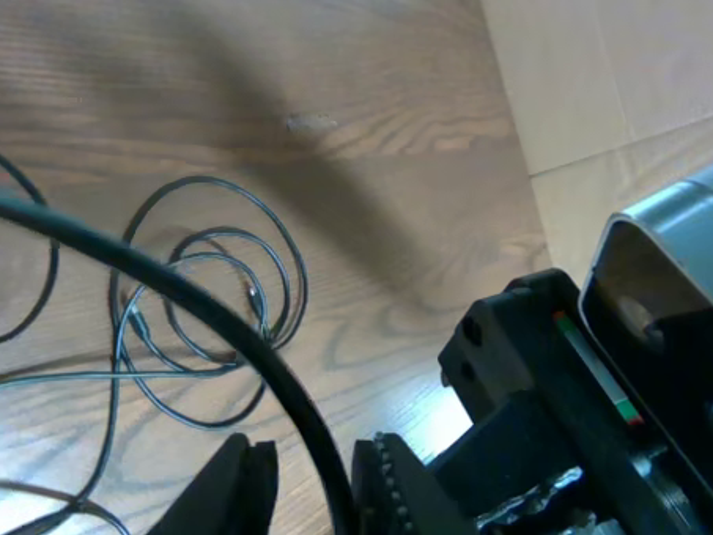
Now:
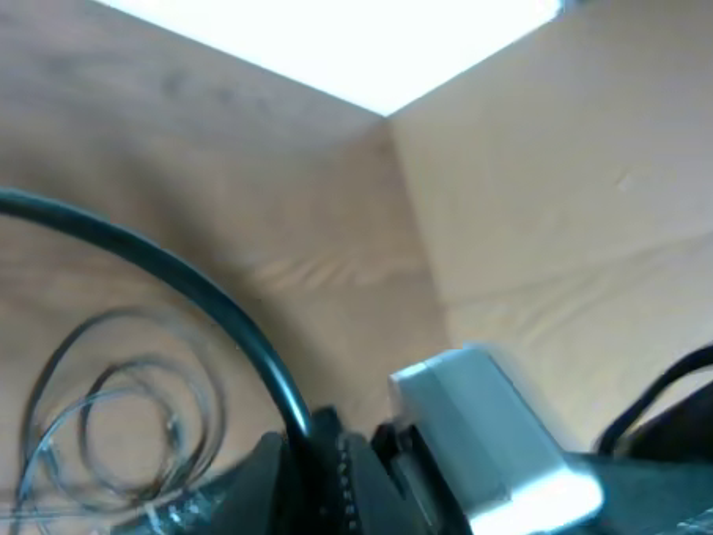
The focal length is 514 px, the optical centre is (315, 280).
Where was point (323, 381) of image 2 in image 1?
[403, 253]
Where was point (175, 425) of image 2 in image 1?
[258, 292]
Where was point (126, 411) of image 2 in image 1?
[208, 279]
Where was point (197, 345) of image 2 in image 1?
[274, 213]
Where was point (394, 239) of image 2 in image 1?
[478, 100]
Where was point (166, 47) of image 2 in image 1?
out of view
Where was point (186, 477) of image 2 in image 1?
[273, 342]
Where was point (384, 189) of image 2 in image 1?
[468, 42]
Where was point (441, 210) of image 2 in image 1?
[534, 62]
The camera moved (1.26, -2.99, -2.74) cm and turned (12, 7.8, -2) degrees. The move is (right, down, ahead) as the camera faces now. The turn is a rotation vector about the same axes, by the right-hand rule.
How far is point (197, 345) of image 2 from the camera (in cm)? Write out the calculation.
Match in image 1: (274, 213)
Lens distortion: small
Corrected for the turn = (274, 213) rotated by (-12, -7.8, 2) degrees = (203, 318)
Shift in y = 318 - 345 = -27 px
Pixels from centre = 318 - 280 = 38 px
Depth = (focal length * move down - pixels from centre * move ahead) / shift = (514 * (-2.99) - 38 * (-2.74)) / (-27) = (-1536.86 - (-104.12)) / (-27) = -1432.74 / (-27) = 53.1 cm
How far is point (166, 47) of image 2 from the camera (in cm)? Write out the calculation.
Match in image 1: out of view, so can't triangulate
Depth ≈ 62.7 cm
